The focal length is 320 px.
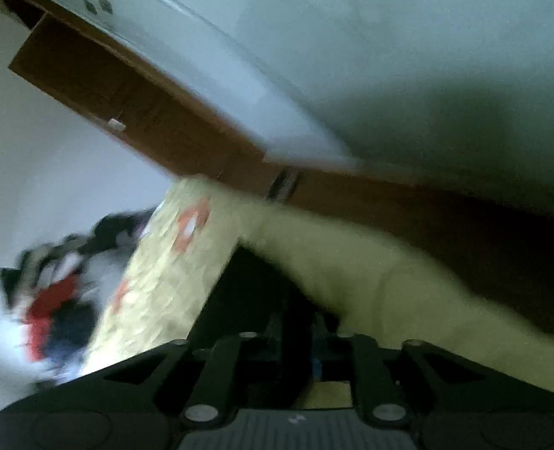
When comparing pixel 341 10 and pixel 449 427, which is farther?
pixel 341 10

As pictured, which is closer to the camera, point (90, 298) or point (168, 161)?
point (90, 298)

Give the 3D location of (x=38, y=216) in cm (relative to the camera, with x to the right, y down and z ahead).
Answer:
(-192.4, -10.4, 203.8)

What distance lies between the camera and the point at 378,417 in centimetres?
5.0

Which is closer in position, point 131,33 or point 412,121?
point 412,121

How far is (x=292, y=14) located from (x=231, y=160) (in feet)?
7.042

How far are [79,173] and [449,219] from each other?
8.121ft

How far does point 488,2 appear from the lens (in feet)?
0.641

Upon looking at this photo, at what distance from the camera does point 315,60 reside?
1.703 ft

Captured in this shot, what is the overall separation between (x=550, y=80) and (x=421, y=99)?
22.9 centimetres

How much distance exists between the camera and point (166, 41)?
0.836 meters

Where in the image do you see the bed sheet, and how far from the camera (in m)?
(163, 275), 0.356 m

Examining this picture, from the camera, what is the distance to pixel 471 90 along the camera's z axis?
337 mm

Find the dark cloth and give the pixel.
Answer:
(253, 292)

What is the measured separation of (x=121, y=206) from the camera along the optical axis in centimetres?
233.0

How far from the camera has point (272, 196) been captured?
5.177ft

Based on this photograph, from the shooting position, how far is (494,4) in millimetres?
192

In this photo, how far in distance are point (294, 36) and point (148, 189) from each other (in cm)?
220.1

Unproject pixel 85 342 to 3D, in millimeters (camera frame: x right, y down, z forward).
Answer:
(-1212, 703, 1632)
